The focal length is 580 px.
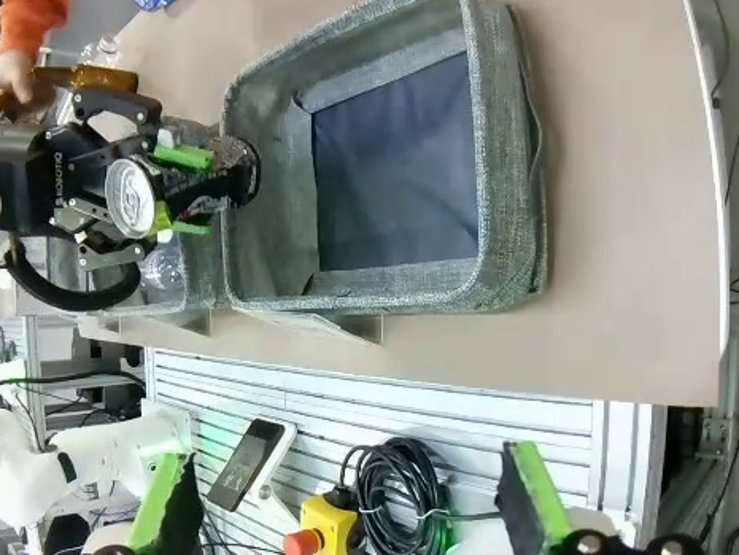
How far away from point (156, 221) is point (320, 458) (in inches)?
20.37

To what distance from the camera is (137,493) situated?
1010 mm

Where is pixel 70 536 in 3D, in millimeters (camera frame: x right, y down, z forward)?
(-1490, 1301, 2386)

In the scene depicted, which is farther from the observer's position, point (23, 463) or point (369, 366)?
point (23, 463)

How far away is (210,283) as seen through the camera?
604 millimetres

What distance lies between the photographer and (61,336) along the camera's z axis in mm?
2662

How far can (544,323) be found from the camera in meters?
0.390

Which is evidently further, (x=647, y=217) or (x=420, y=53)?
(x=420, y=53)

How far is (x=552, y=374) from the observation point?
1.262 ft

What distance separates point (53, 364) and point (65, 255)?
1.569m

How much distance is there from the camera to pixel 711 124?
30.2 centimetres

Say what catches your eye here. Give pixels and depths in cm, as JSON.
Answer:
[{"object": "can", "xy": [139, 196], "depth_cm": 34.2}, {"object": "basket", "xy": [506, 142], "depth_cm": 34.0}]

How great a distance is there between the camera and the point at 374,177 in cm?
49.8

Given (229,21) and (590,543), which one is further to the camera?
(229,21)

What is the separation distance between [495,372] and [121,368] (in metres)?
2.649

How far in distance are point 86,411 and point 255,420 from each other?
198.8 cm

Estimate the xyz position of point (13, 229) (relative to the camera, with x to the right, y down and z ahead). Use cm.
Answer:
(-24.3, -3.4, 33.8)

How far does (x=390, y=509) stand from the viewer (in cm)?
66.5
